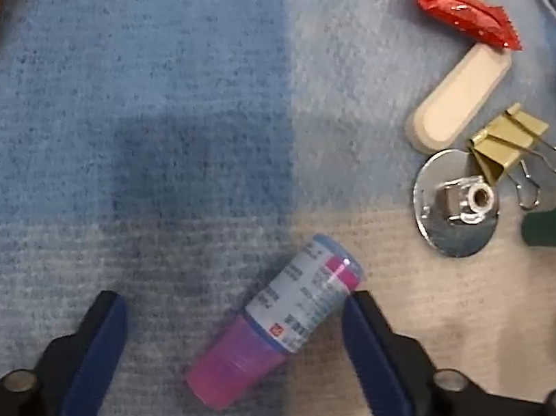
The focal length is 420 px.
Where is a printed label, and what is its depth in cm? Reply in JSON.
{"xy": [310, 287], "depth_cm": 10.7}
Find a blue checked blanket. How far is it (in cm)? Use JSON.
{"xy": [215, 53], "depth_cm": 12.8}
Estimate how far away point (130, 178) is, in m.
0.121
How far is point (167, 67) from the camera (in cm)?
12.6
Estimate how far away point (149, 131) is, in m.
0.123
